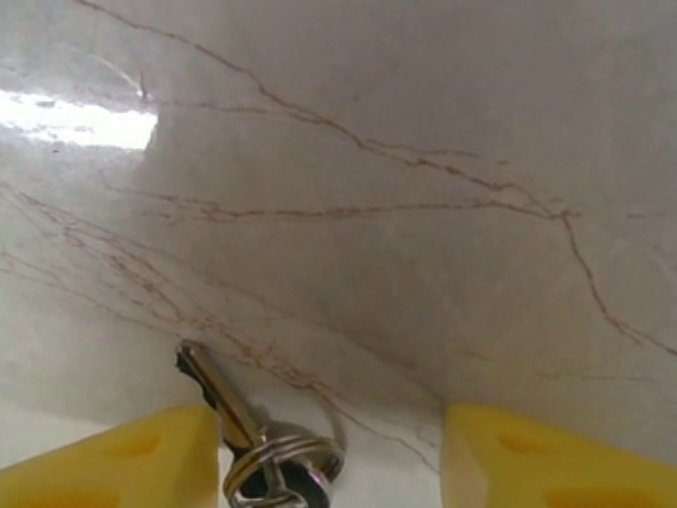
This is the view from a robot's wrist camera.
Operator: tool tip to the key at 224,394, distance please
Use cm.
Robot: 1.4 cm
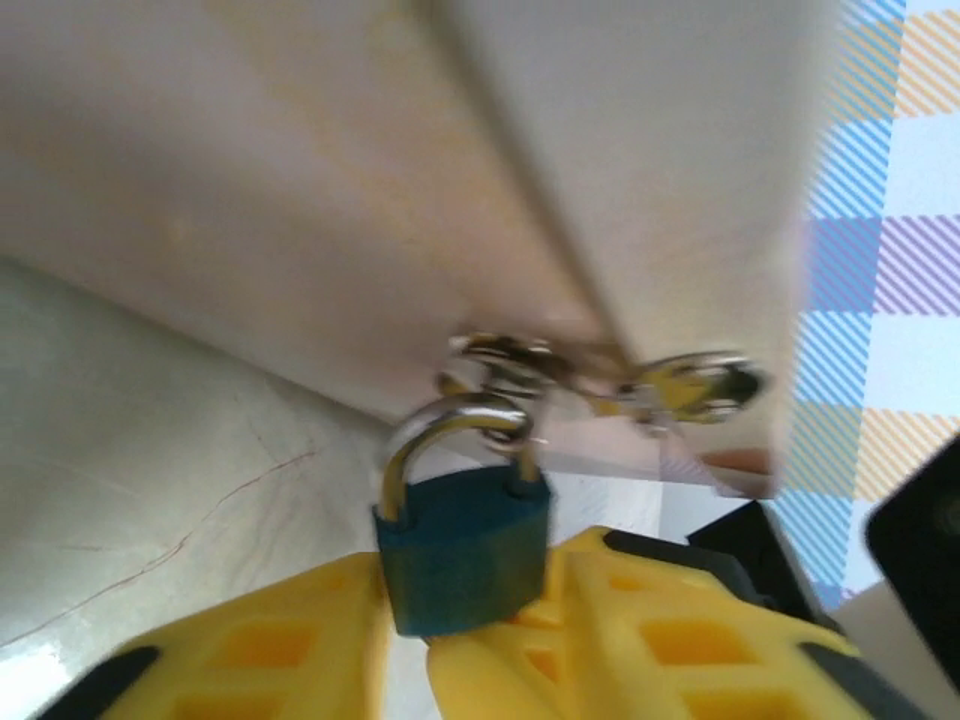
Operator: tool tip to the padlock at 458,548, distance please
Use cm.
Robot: 1.5 cm
